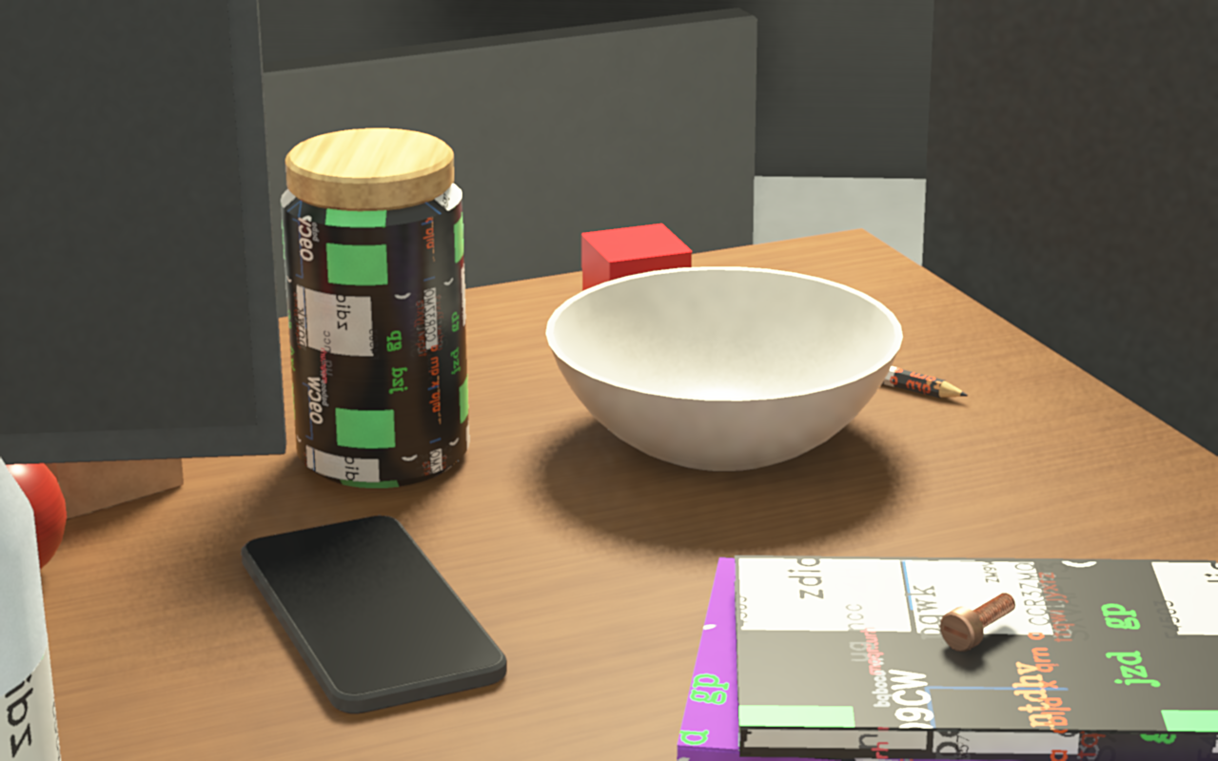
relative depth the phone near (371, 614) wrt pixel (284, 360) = -26 cm
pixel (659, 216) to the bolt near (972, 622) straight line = 258 cm
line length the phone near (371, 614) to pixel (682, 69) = 247 cm
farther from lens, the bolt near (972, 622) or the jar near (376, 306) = the jar
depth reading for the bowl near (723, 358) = 116 cm
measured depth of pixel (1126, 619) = 89 cm
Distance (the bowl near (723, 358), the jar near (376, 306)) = 20 cm
